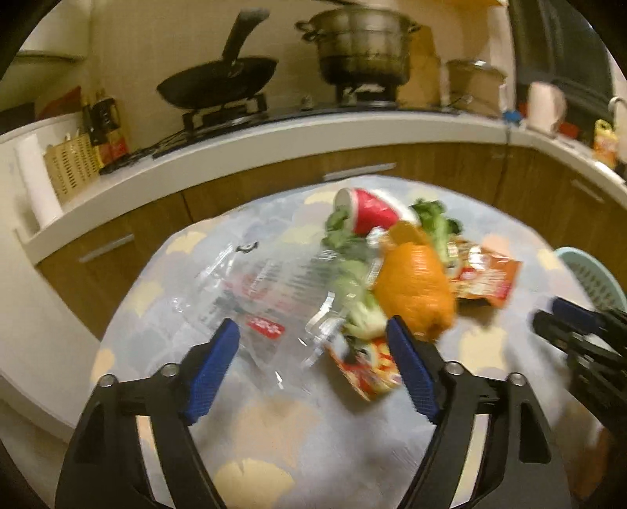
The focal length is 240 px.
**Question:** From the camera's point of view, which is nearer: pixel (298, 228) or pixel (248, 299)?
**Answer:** Pixel (248, 299) is closest.

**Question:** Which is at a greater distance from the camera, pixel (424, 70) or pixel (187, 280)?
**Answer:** My answer is pixel (424, 70).

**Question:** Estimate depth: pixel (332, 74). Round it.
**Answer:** It's about 52 cm away.

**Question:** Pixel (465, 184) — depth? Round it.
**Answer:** The depth is 51 cm.

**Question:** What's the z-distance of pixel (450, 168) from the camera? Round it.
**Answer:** Looks like 47 cm.

